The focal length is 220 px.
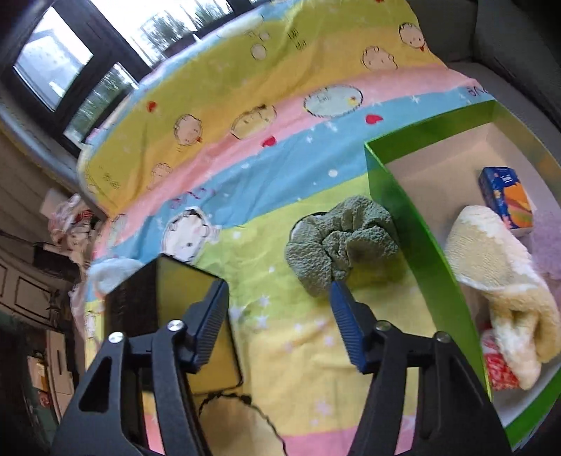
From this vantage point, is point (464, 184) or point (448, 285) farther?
point (464, 184)

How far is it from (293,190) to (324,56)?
0.302m

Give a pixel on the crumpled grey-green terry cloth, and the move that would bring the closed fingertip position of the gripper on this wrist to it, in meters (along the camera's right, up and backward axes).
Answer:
(342, 245), offset (0.047, 0.023, -0.040)

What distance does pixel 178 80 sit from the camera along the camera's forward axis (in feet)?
1.087

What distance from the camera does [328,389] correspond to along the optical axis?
0.465 feet

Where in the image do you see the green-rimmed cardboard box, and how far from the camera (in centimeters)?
(403, 224), 14.1 centimeters

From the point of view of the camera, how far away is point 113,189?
1.459 ft

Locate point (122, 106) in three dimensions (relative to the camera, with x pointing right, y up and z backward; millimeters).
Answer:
(-421, 323, -378)

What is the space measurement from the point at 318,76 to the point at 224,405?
52.3 centimetres

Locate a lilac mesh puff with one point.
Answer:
[547,242]

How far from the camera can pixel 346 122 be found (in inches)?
10.41

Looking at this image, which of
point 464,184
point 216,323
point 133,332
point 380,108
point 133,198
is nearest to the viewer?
point 216,323

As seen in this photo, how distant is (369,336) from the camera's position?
0.231 ft

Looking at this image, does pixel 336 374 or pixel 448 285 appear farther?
pixel 336 374

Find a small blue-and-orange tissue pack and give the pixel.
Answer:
[507, 196]

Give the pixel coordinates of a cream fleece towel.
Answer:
[498,267]

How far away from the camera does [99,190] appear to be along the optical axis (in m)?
0.434

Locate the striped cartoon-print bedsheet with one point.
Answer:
(281, 175)

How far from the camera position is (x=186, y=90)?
1.134 ft

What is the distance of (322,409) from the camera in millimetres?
134

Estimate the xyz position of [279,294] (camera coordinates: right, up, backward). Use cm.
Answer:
(-0.2, -6.3, -20.2)

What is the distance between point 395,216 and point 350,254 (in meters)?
0.047

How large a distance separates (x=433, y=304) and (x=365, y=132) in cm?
21.8
